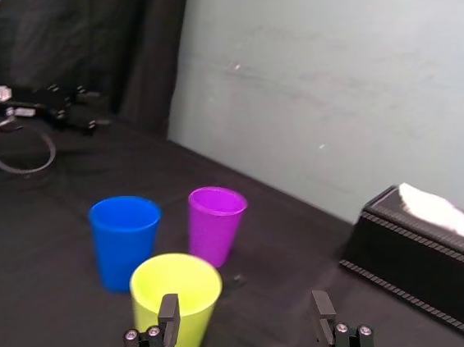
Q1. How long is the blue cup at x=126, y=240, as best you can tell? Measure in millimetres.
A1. 96 mm

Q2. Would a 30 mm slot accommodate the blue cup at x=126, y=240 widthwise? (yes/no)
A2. no

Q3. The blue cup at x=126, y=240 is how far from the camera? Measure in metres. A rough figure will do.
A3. 0.29 m

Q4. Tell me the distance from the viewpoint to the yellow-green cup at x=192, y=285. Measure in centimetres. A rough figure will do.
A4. 27 cm

